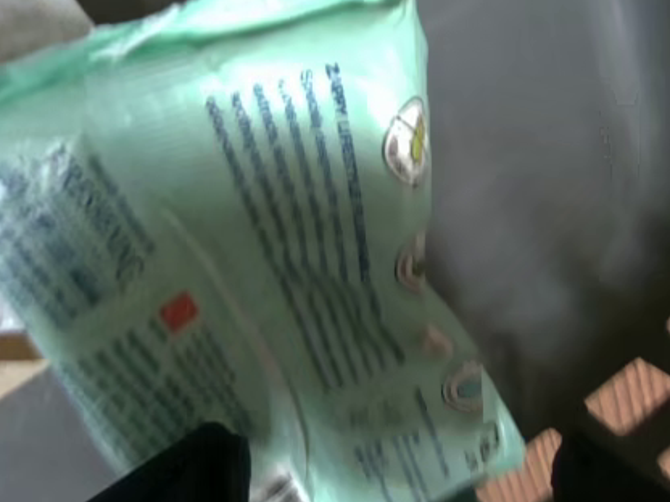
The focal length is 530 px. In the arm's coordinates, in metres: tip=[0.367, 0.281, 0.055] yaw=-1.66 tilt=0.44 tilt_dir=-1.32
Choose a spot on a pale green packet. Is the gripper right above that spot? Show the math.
Pale green packet: at (169, 172)
Going straight down, the gripper lands at: (360, 406)
Offset right in the image ≈ -0.032 m
Offset up in the image ≈ 0.051 m
Image right, in the arm's axes = (cos(yaw), sin(yaw)) = (cos(-1.66), sin(-1.66)) = (-0.089, -0.996)
Image up, in the arm's axes = (-sin(yaw), cos(yaw)) = (0.996, -0.089)
Move = offset right × image right + offset up × image up = -0.032 × (-0.089, -0.996) + 0.051 × (0.996, -0.089) = (0.054, 0.027) m
Goal = tip + move = (0.367, 0.281) + (0.054, 0.027) = (0.421, 0.308) m
Length of the move = √(0.054² + 0.027²) = 0.060 m
Lined up (within 0.02 m)? 0.060 ≥ 0.02, so no
